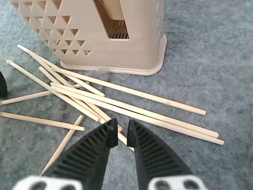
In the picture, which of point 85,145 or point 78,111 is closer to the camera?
point 85,145

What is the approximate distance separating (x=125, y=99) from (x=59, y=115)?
80 mm

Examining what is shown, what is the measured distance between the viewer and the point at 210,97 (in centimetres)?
18.6

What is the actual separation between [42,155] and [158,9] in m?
0.188

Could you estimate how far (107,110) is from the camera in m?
0.201

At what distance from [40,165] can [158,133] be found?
0.126 meters

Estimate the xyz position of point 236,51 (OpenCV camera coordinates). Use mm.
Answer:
(122, -51, 206)

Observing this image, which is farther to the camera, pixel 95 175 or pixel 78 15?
pixel 78 15

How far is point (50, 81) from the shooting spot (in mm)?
239

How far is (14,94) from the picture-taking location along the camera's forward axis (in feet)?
0.793

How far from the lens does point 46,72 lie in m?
0.244

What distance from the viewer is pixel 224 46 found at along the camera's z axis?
21.3cm

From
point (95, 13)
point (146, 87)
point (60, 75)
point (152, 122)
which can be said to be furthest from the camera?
point (60, 75)

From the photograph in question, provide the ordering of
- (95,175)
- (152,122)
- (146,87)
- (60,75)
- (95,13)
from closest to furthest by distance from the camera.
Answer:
(95,175) < (95,13) < (152,122) < (146,87) < (60,75)

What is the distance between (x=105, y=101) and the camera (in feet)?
0.659

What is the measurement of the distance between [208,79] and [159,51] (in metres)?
0.063

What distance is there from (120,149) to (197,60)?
13.4 centimetres

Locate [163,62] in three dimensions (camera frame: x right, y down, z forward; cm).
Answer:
(3.9, -4.0, 21.5)

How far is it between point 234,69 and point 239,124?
64 millimetres

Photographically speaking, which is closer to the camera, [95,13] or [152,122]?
[95,13]

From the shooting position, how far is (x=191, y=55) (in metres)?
0.216

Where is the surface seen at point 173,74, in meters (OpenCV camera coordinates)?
(0.050, -0.024, 0.207)

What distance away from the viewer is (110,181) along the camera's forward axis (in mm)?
166
